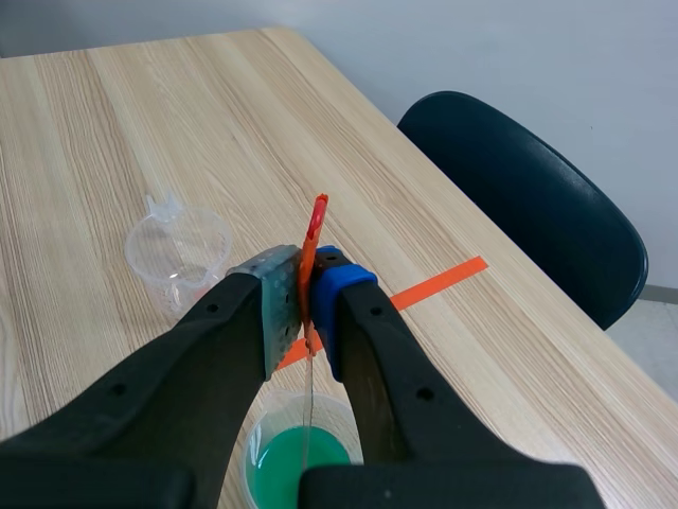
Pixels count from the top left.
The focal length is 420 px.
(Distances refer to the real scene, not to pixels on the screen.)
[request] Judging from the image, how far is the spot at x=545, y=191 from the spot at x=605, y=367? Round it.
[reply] about 24 centimetres
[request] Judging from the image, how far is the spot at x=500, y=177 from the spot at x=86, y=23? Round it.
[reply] about 87 centimetres
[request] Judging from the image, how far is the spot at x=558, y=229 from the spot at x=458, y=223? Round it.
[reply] about 14 centimetres
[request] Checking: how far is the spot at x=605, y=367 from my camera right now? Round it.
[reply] about 46 centimetres
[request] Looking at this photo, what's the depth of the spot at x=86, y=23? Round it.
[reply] about 84 centimetres
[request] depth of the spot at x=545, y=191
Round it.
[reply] about 57 centimetres
